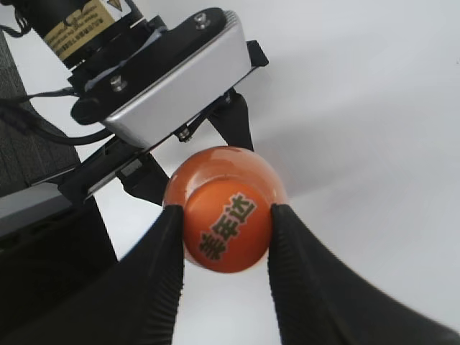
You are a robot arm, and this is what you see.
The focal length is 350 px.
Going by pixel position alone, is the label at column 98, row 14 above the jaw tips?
Yes
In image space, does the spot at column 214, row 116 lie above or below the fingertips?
Above
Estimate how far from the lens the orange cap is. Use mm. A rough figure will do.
111 mm
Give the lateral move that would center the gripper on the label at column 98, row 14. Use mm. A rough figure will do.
67 mm to the left
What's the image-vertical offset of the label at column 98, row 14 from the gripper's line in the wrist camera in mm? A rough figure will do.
65 mm up
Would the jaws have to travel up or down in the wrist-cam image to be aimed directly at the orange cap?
Up
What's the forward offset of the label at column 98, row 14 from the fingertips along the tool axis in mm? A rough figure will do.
107 mm
